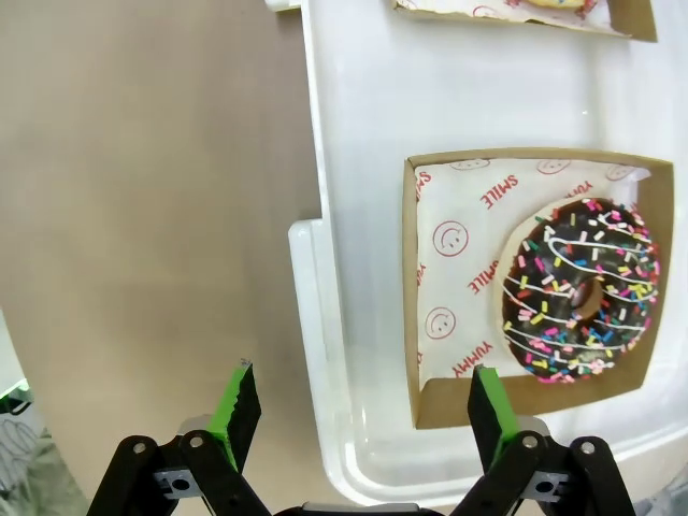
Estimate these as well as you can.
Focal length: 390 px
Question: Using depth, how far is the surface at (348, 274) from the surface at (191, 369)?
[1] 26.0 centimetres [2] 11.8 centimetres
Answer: [2] 11.8 centimetres

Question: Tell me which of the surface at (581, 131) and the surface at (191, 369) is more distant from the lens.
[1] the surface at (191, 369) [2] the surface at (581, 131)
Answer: [1] the surface at (191, 369)

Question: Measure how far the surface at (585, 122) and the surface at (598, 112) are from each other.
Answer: 1.1 centimetres

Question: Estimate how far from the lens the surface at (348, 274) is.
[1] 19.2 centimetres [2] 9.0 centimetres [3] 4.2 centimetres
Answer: [1] 19.2 centimetres

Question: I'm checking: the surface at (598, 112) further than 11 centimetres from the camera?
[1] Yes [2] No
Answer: [1] Yes

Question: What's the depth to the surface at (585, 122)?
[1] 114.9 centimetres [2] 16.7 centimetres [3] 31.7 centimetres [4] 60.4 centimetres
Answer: [2] 16.7 centimetres

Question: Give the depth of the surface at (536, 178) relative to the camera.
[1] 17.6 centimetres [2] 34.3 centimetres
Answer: [1] 17.6 centimetres

